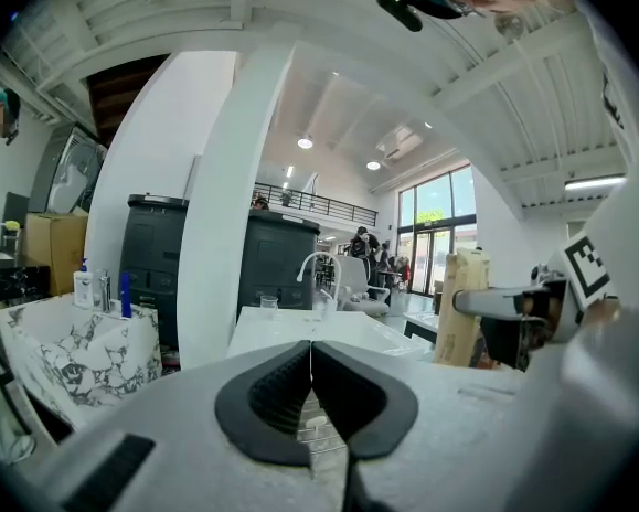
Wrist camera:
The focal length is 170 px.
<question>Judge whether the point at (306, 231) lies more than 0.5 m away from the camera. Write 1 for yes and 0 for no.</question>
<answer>1</answer>
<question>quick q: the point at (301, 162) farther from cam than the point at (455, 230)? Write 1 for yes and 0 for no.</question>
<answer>1</answer>
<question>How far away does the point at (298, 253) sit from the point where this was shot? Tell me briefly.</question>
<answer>1.031 m or so.</answer>
